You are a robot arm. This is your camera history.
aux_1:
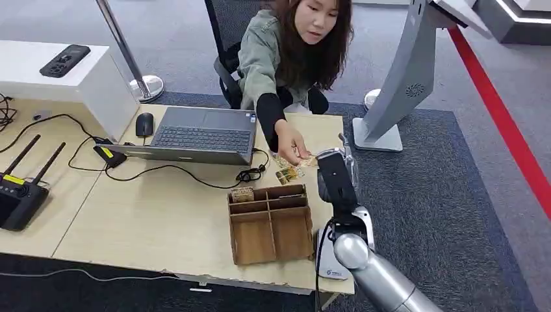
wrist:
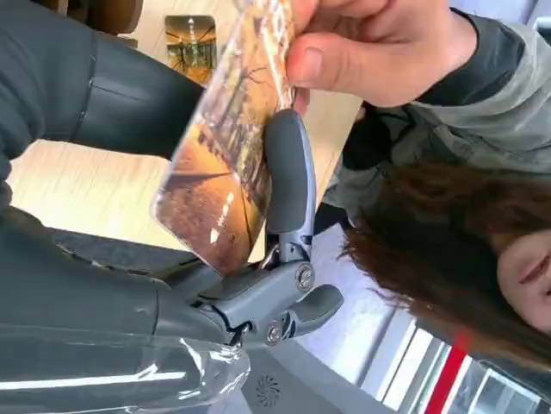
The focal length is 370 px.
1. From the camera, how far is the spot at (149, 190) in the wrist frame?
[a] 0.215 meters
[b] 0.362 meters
b
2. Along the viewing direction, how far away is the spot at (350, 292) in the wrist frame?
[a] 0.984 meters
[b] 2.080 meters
b
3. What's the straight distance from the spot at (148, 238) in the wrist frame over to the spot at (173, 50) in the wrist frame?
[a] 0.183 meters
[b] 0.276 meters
a
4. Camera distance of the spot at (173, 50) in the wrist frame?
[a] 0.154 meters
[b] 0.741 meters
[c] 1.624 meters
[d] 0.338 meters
d
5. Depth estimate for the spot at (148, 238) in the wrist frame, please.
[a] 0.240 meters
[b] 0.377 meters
b
